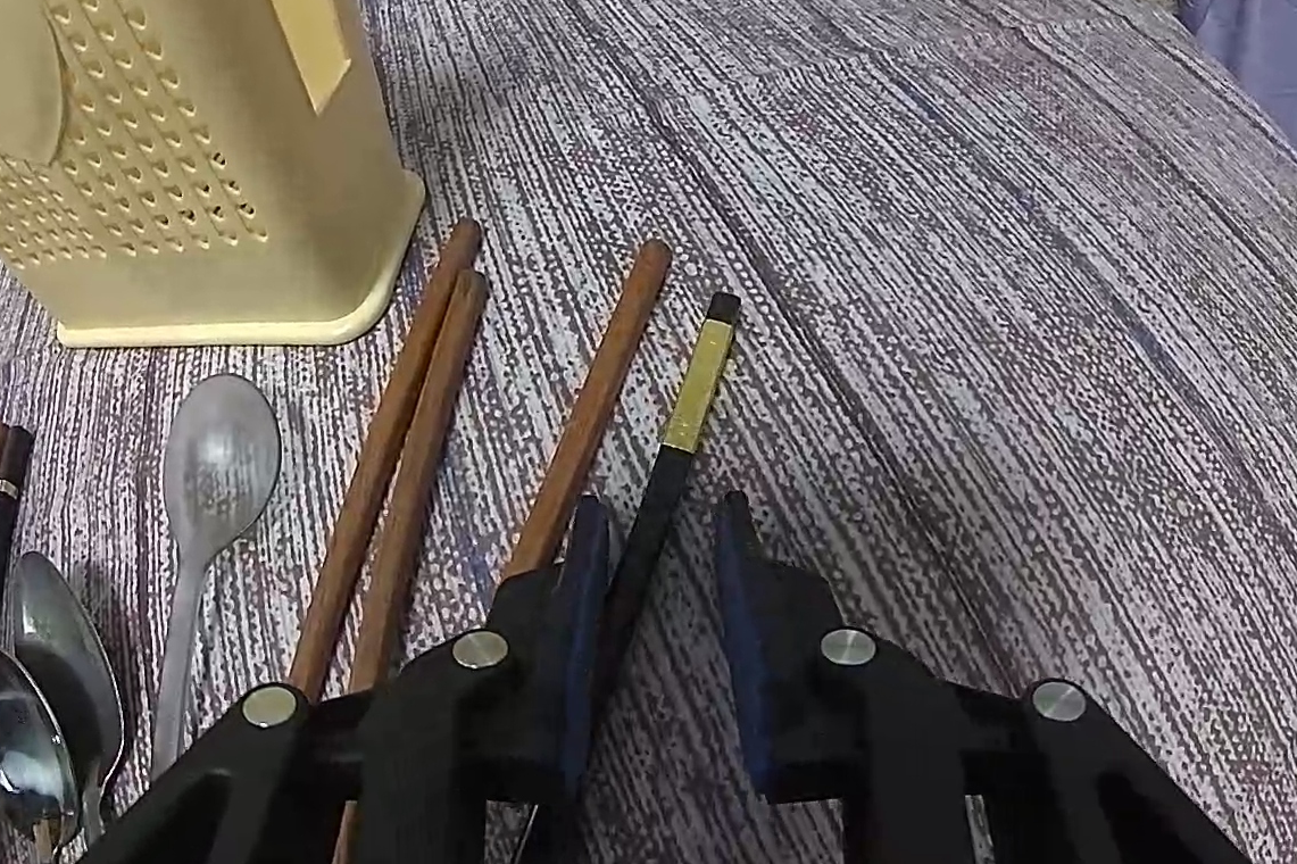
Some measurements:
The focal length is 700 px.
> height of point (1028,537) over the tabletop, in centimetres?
0
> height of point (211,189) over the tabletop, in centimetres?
5
